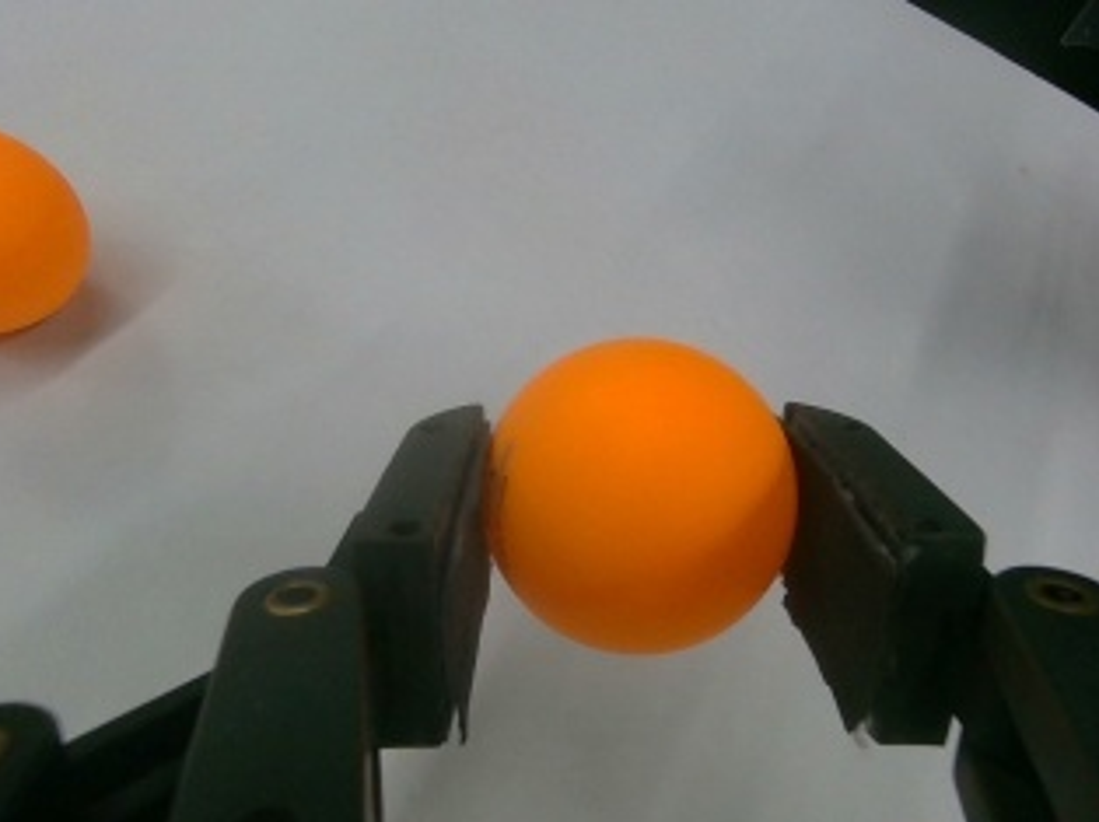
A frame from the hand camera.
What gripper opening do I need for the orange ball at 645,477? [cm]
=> 3.3 centimetres
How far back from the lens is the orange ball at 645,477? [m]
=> 0.074 metres
